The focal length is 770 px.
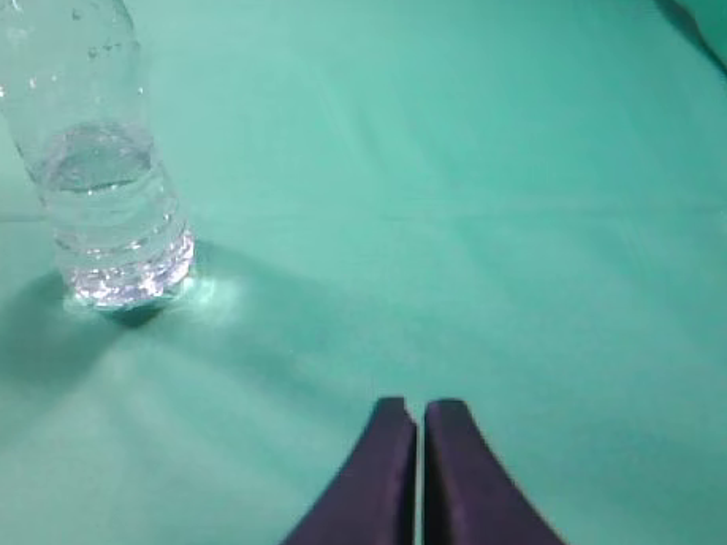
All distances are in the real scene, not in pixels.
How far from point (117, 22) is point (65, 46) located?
0.063 feet

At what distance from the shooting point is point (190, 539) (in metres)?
0.259

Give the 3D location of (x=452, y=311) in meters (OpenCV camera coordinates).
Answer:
(0.037, 0.016, 0.323)

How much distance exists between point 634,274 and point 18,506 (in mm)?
248

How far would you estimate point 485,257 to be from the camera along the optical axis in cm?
34.7

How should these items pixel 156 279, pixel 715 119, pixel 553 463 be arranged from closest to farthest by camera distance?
pixel 553 463 → pixel 156 279 → pixel 715 119

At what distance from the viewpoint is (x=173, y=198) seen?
1.119 ft

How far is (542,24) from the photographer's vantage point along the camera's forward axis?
0.531m

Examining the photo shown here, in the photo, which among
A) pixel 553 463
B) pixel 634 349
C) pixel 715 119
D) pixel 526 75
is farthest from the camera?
pixel 526 75

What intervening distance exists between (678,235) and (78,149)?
0.831ft

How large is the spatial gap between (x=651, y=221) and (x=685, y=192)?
0.030 m

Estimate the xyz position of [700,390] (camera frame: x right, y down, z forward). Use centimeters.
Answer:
(12.2, 4.3, 27.7)

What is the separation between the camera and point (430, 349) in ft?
1.012

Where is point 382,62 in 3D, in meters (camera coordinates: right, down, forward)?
(0.012, -0.140, 0.510)

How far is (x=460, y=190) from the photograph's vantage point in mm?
389

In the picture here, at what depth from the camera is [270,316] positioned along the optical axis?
0.334m

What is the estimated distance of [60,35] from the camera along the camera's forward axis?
0.264 m

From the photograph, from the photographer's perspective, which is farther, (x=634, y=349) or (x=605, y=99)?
(x=605, y=99)

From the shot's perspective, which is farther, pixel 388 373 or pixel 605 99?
pixel 605 99

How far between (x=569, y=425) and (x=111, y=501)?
15.7 cm

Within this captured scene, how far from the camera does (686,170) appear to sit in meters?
0.381

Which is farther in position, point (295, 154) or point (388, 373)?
point (295, 154)

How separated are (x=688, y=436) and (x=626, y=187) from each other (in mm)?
150
